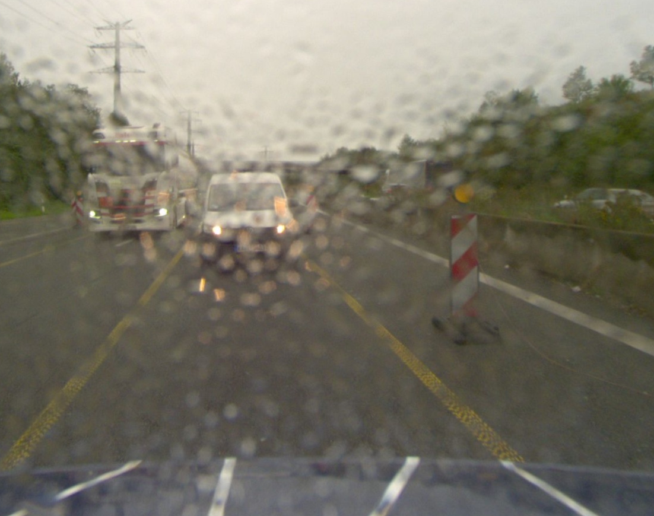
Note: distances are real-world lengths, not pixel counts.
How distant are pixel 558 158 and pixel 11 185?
177 feet

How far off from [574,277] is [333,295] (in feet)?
10.8

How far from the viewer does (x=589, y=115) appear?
66.3m

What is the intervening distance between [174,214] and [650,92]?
61.2 metres

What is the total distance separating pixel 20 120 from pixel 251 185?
4578 centimetres

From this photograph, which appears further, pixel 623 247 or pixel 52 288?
pixel 52 288

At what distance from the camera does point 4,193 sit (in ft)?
113

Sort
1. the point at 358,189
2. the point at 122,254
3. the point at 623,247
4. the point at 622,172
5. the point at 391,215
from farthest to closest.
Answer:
the point at 622,172, the point at 358,189, the point at 391,215, the point at 122,254, the point at 623,247

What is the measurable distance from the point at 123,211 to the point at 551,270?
11.1m

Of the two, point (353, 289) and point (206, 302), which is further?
point (353, 289)

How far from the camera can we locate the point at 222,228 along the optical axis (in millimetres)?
9510

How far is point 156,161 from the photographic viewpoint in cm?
1586

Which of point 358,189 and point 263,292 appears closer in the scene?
point 263,292

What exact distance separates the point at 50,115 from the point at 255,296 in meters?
52.1

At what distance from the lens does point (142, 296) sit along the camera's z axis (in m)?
7.99

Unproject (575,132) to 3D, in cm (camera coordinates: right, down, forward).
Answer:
(2721, -1470, 6640)

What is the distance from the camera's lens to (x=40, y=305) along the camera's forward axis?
7324 millimetres

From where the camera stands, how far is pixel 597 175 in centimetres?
5614

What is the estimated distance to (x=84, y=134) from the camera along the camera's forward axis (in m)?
66.9

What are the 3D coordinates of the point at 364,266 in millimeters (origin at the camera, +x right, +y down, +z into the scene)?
(574, 132, 10976)

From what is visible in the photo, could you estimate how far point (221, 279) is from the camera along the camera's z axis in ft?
30.7

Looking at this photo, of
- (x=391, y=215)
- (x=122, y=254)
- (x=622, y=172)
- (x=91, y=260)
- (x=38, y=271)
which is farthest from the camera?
(x=622, y=172)

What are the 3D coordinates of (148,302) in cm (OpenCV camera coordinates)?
(-265, 65, 756)
